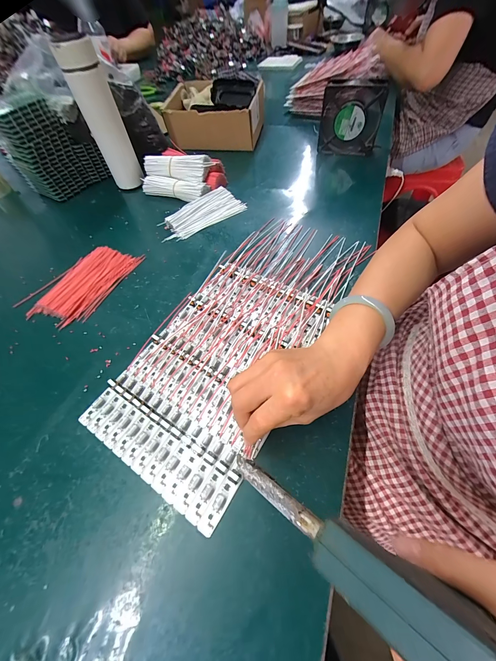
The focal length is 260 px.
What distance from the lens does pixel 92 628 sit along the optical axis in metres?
0.204

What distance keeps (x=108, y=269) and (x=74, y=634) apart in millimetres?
416

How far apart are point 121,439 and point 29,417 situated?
0.386 ft

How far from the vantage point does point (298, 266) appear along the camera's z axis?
402 millimetres

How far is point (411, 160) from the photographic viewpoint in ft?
3.050

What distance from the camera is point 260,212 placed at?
19.56 inches

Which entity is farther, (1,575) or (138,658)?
(1,575)

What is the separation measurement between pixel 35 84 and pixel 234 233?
464 mm

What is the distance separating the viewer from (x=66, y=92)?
470 millimetres

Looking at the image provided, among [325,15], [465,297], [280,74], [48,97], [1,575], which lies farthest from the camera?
[325,15]

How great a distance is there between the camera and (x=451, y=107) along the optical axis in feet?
2.738

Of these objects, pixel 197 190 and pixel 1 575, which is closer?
pixel 1 575

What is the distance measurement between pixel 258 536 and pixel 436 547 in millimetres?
135

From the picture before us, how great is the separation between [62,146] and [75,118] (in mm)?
64

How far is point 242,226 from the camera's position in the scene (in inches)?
18.96

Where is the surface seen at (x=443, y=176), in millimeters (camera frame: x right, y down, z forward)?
(785, -618, 1028)

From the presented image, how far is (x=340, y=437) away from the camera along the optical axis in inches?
10.52

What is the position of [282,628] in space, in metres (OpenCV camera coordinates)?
(0.026, 0.225, 0.194)

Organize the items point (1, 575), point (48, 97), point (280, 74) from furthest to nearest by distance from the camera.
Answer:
1. point (280, 74)
2. point (48, 97)
3. point (1, 575)

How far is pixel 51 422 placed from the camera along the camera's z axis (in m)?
0.294

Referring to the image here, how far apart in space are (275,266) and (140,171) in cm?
46.5

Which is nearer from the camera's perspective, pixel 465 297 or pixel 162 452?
pixel 465 297

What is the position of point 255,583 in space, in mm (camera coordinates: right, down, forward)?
(6, 208, 210)
